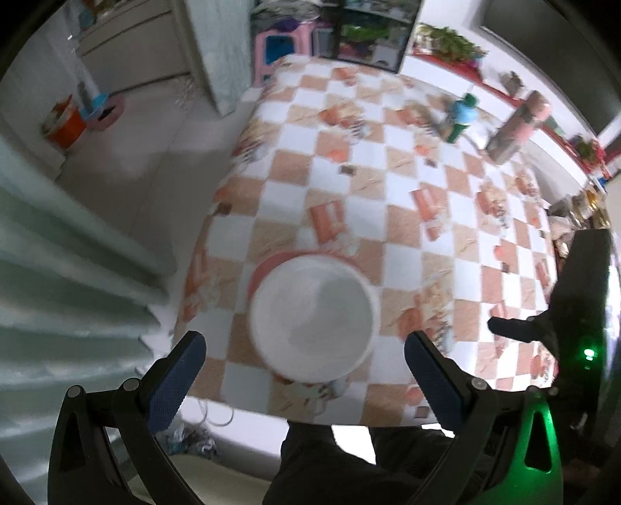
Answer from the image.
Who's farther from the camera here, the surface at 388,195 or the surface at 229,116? The surface at 229,116.
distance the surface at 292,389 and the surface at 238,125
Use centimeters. 119.5cm.
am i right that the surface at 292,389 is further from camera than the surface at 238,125 Nope.
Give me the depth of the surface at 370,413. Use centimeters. 26.1cm.
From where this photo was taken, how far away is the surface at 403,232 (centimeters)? 32.3cm.
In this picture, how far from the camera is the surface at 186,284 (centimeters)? 29.4cm.
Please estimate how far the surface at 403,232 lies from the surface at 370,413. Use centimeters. 25.4cm.
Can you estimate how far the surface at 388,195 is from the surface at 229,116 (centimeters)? 111.9cm.
